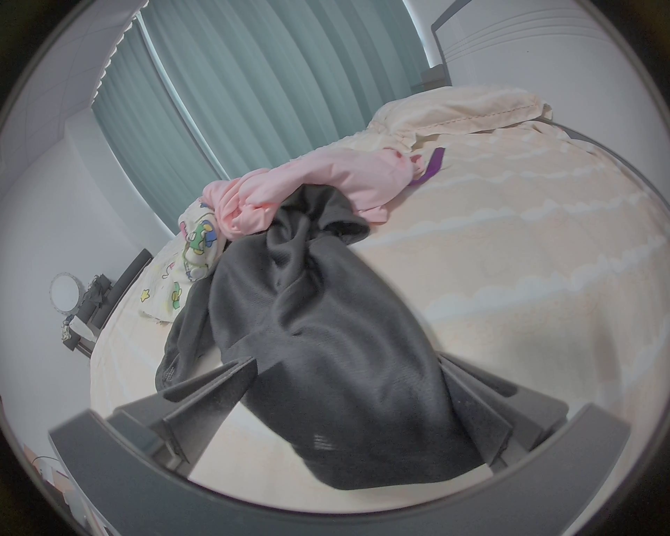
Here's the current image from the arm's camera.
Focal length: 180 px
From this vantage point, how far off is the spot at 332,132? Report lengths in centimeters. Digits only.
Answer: 110
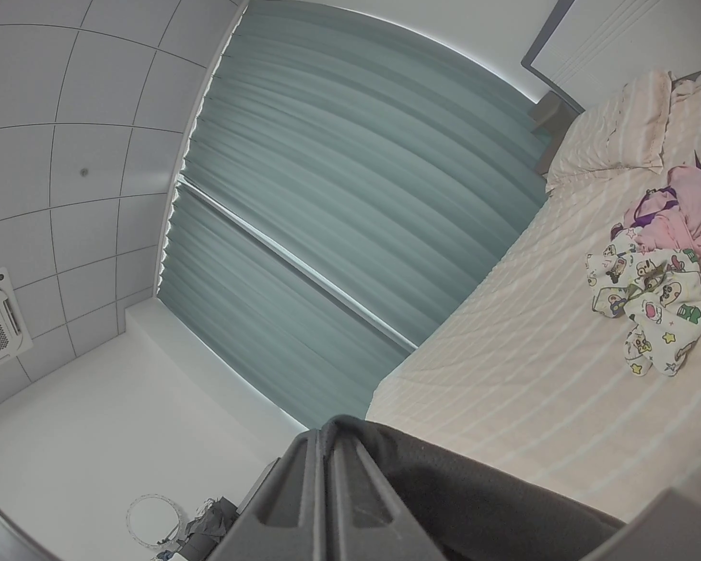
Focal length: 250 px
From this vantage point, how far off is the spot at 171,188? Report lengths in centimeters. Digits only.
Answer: 199
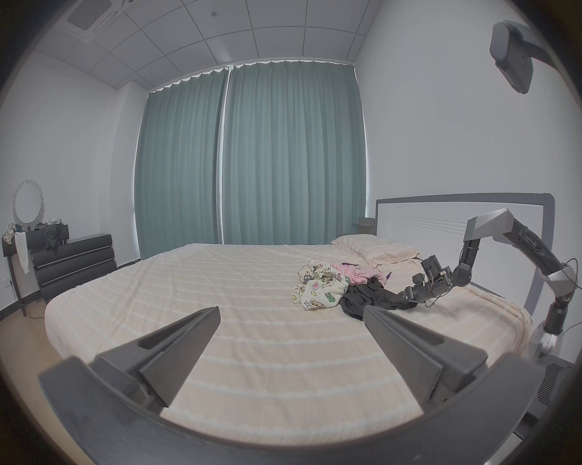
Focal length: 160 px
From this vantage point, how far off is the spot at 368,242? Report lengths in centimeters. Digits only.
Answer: 117
